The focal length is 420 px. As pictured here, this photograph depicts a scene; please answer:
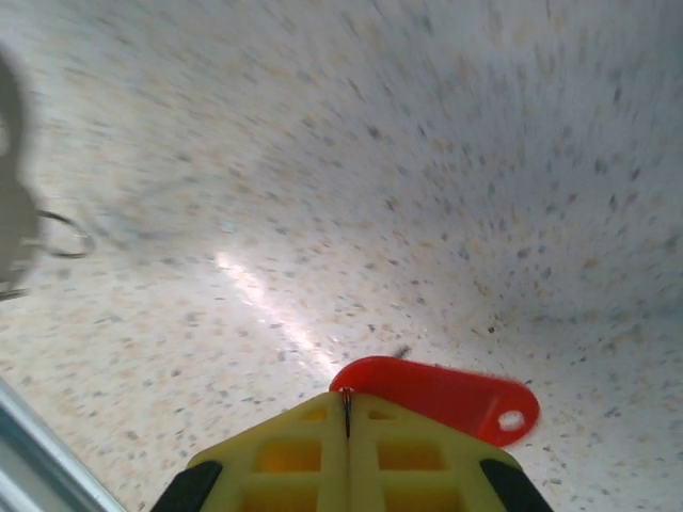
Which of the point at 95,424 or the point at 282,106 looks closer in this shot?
the point at 282,106

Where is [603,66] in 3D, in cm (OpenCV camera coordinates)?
(7.8, -5.8, 12.3)

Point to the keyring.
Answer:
(14,219)

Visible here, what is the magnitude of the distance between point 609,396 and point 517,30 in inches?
4.75

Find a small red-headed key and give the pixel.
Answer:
[449,389]

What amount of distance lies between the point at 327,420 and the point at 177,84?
0.130m

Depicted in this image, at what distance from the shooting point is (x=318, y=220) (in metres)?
0.146

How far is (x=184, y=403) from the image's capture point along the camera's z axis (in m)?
0.168

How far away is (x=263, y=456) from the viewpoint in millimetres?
69

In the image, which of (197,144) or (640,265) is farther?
(197,144)

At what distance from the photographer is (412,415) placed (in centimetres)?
7.9

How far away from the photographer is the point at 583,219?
0.130m

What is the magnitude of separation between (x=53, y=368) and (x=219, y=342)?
80mm

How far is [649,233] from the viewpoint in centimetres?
12.7

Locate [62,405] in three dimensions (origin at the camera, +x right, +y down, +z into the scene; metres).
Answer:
(-0.122, 0.063, 0.180)

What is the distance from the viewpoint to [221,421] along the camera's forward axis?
16.6cm

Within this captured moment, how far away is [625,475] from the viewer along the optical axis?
0.139m

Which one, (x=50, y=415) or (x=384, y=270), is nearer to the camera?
(x=384, y=270)

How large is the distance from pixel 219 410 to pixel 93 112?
0.125 m
